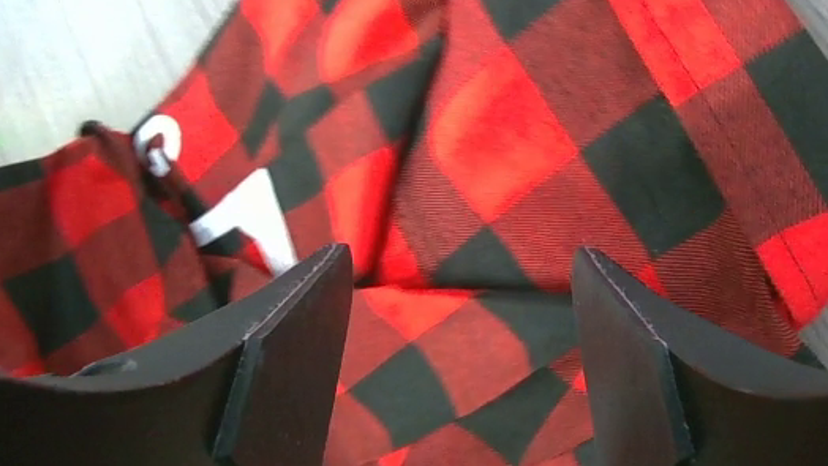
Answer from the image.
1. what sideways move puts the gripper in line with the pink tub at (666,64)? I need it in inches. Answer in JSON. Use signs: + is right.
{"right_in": null}
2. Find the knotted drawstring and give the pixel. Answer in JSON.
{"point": null}
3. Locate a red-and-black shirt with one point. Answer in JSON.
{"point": [563, 78]}
